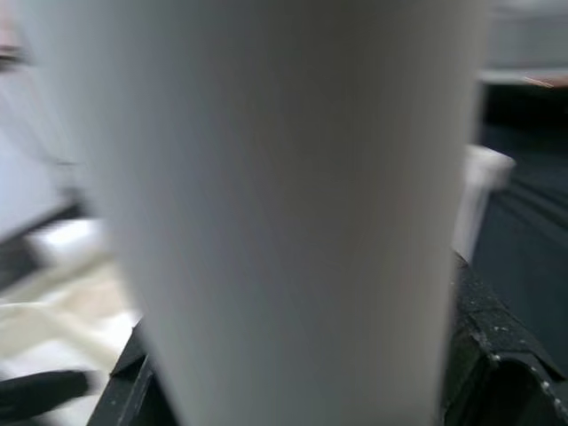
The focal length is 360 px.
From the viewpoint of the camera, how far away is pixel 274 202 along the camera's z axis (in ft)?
0.160

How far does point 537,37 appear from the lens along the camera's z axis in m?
0.600

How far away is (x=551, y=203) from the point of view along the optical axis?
42.7 cm

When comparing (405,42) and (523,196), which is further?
(523,196)

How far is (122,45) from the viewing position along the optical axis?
43 mm

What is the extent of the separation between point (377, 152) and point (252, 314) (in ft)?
0.102

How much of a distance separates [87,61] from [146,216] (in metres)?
0.022

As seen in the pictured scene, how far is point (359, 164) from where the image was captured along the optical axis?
0.152 ft

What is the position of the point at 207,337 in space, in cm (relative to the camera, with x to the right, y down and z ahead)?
(-1.2, 2.1, 6.0)

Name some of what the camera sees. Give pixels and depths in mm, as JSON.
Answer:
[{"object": "leg", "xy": [284, 178], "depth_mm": 47}]

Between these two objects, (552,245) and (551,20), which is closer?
(552,245)

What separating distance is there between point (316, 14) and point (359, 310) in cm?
4.1

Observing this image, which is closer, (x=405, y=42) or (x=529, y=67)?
(x=405, y=42)

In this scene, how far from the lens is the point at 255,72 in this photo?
4.3 centimetres

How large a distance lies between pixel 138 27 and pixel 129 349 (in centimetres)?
5.7

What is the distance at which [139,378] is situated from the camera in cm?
6.3

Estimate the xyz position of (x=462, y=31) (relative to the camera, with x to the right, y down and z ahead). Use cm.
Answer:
(2.3, -2.2, 4.4)

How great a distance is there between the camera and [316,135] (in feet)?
0.147
